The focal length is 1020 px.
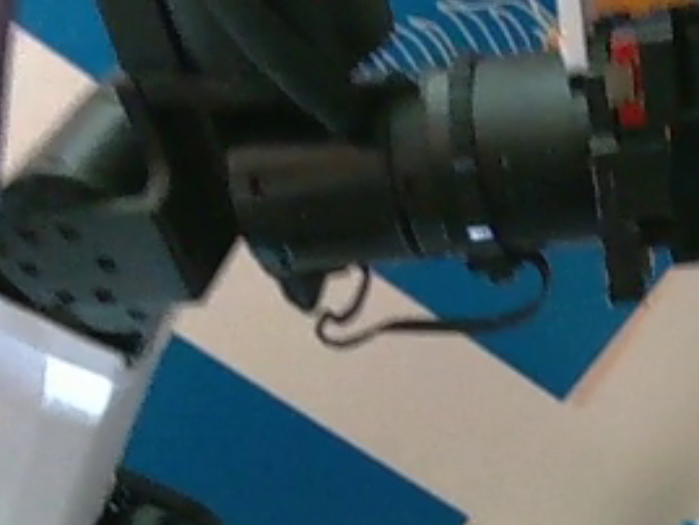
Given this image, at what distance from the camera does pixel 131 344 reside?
356mm

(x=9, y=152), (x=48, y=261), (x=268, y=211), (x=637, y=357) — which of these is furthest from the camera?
(x=637, y=357)

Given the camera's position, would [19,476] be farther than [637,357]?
No

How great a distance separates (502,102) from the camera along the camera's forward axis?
274mm

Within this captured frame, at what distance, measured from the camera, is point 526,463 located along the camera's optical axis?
32.22 inches

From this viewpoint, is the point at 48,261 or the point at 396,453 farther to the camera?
the point at 396,453

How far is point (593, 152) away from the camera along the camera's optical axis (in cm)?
24.5

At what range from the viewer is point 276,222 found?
0.296m

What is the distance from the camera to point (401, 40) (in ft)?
2.442

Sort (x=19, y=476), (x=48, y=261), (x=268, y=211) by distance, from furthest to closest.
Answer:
(x=19, y=476) → (x=48, y=261) → (x=268, y=211)

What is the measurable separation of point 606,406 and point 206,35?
2.020 feet

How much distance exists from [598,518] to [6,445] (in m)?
0.563

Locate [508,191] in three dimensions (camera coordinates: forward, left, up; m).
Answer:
(0.273, -0.043, 0.019)

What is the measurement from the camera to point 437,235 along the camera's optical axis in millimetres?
288

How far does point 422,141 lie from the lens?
280 mm

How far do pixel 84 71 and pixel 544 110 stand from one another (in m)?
0.529

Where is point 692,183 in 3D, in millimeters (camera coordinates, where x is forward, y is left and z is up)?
(257, -89, 21)

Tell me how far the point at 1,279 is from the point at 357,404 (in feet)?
1.585

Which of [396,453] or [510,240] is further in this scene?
[396,453]

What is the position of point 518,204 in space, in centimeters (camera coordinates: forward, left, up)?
(27.4, -4.6, 1.6)

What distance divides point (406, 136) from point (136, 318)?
0.365 feet

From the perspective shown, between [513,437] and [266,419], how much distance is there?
7.76 inches

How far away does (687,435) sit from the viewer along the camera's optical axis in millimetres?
817
